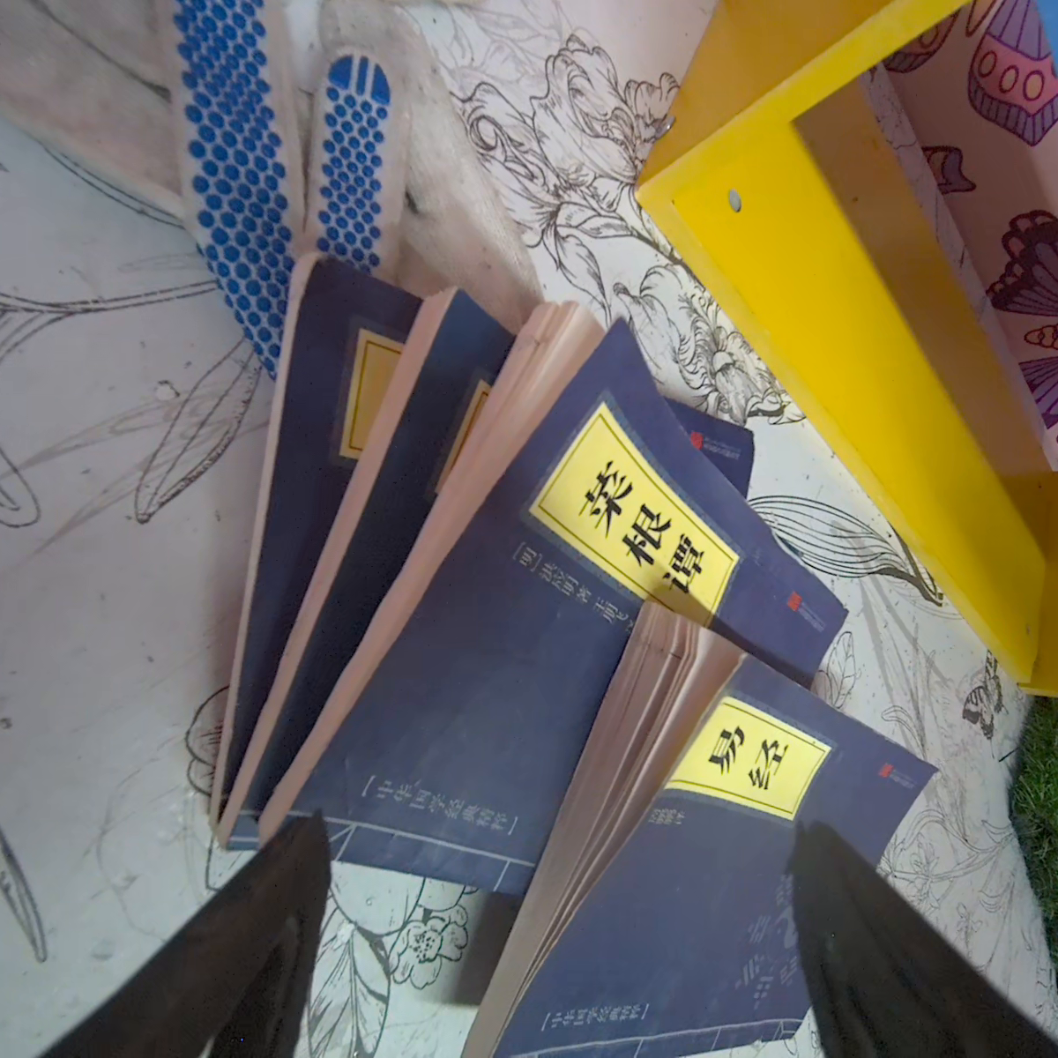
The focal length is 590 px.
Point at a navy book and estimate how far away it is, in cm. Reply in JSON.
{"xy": [458, 343], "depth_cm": 14.7}
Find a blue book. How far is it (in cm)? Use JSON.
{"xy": [353, 314], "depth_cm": 14.6}
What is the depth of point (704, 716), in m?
0.168
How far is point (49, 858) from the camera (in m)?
0.126
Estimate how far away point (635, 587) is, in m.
0.177
